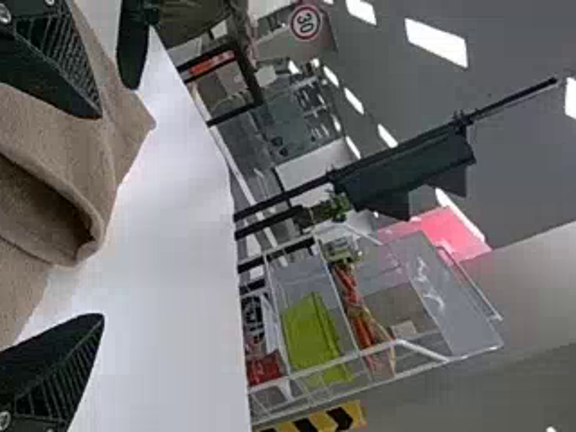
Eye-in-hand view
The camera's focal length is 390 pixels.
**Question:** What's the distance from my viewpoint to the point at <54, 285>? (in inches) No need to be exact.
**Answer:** 10 inches.

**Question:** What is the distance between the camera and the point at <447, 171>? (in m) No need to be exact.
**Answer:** 2.25 meters.

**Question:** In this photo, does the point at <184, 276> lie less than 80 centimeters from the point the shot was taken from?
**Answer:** Yes.

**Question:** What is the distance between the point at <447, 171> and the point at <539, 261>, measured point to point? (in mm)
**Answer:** 717 millimeters.

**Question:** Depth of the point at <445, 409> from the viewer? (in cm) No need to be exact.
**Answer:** 209 centimeters.

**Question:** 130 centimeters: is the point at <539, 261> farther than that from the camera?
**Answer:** Yes.

